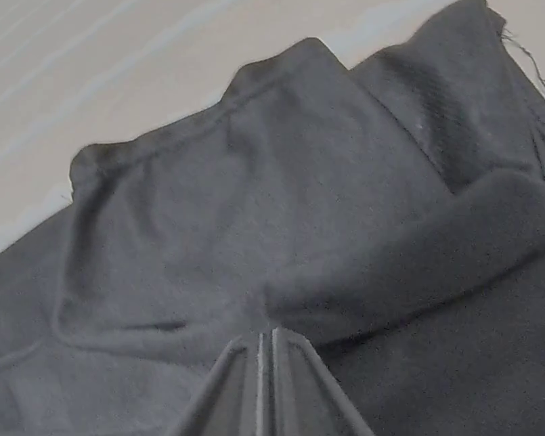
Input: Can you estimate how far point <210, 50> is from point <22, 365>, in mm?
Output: 189 millimeters
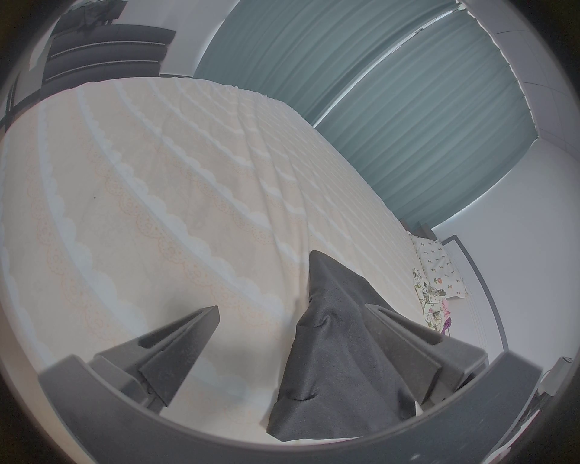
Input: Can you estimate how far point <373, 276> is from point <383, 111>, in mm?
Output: 1519 millimeters
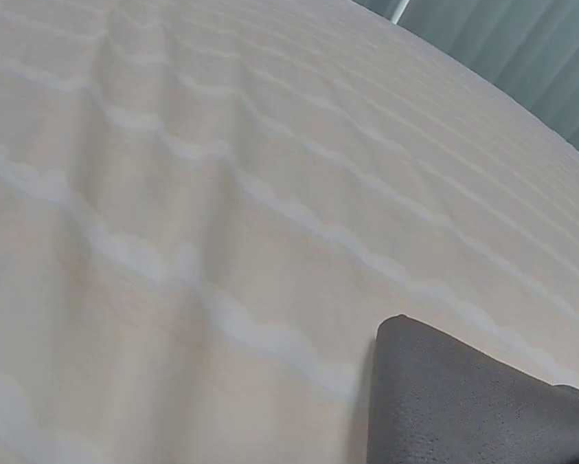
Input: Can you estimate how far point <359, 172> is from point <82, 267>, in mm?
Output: 180 millimeters
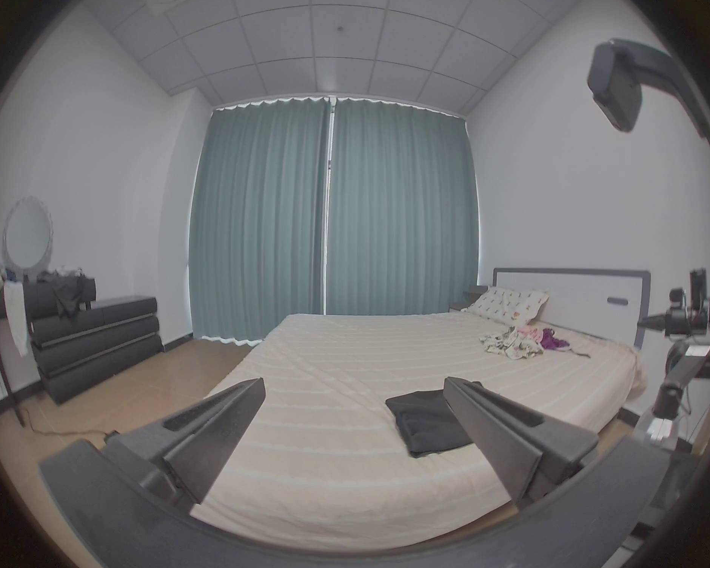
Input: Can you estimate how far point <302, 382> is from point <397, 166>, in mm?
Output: 2210 millimeters
